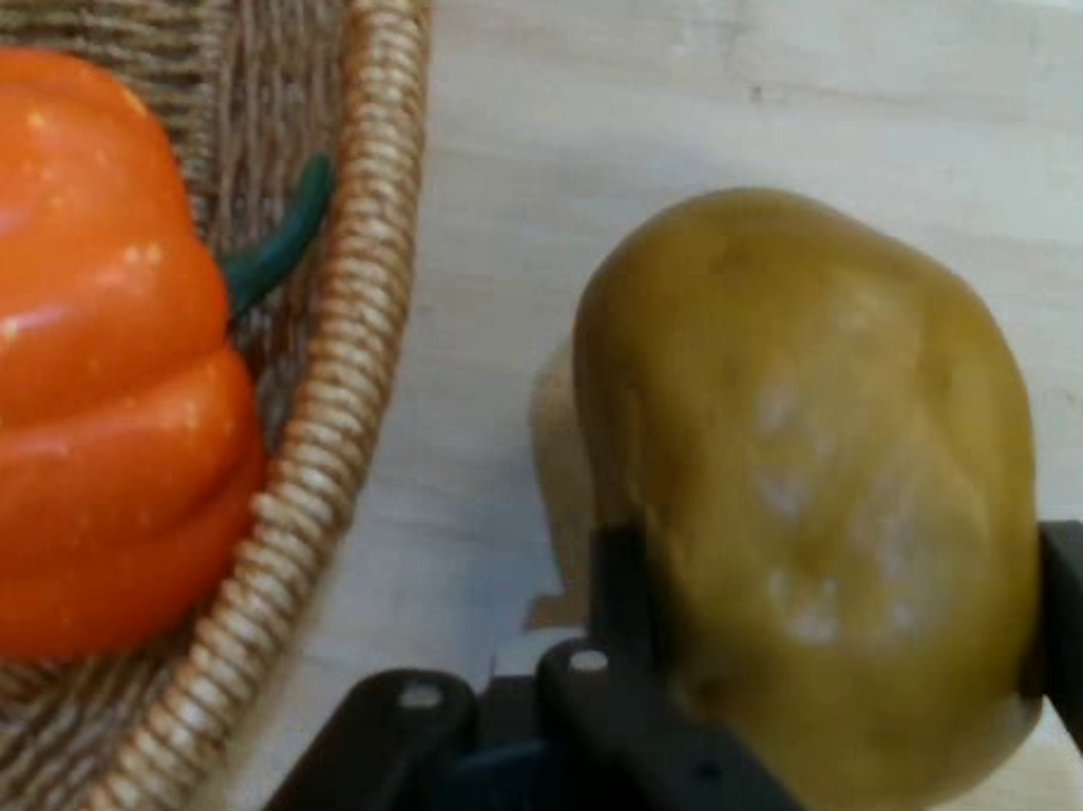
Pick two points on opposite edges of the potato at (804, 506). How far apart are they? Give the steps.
True span ≈ 4.7 cm
Edge pixels: (641, 531), (1033, 472)
Span in pixels = √((1033 − 641)² + (531 − 472)²) = 396 px
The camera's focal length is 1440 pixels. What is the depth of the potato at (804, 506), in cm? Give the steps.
Distance from the camera = focal length × true span / span in pixels = 1440 × 4.7 / 396 = 17.1 cm
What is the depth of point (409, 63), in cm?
19.3
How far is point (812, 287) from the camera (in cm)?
17.1
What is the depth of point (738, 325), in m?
0.17
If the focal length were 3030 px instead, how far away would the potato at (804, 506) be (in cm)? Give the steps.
Distance from the camera = focal length × true span / span in pixels = 3030 × 4.7 / 396 = 36.0 cm
